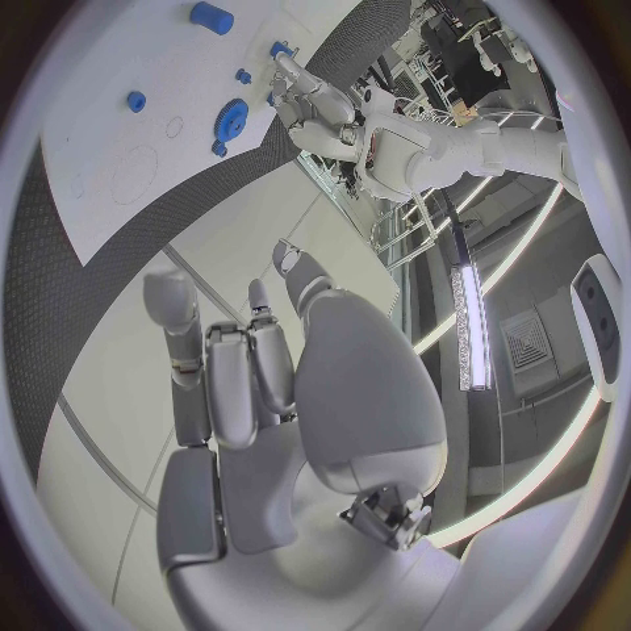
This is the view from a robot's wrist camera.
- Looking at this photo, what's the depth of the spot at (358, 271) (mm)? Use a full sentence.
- In this image, the depth of the spot at (358, 271) is roughly 1425 mm.
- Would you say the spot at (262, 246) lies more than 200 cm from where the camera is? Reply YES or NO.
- NO
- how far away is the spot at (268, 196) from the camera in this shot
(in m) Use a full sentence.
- In camera coordinates, the spot at (268, 196) has a depth of 1.176 m.
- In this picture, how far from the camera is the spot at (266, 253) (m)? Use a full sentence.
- The distance from the camera to the spot at (266, 253) is 1.154 m.
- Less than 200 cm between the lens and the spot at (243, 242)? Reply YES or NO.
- YES
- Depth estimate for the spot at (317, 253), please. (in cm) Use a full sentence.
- The spot at (317, 253) sits 131.3 cm from the camera.
